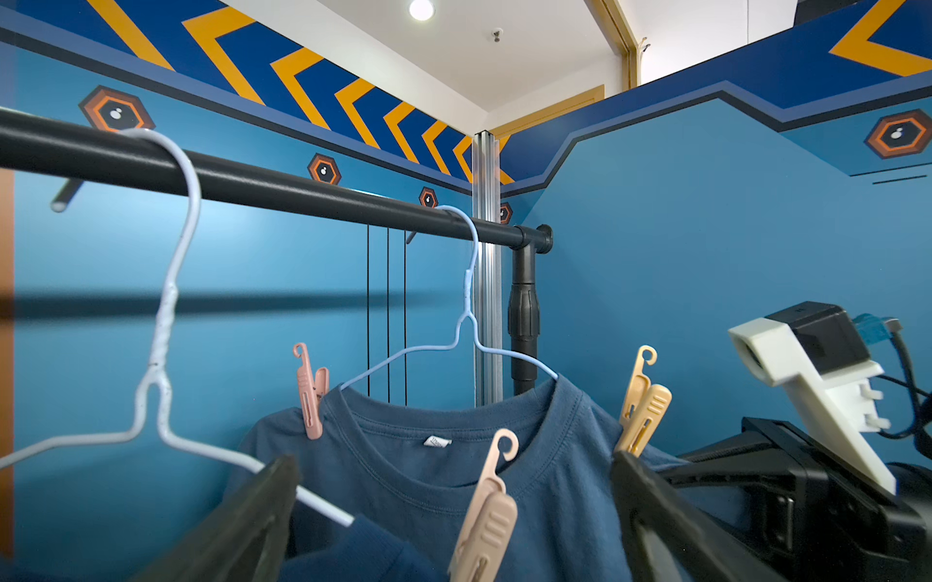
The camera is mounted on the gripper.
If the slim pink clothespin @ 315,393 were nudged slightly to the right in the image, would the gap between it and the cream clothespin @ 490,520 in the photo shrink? Yes.
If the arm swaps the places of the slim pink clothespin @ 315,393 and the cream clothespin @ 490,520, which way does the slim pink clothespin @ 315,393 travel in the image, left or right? Right.
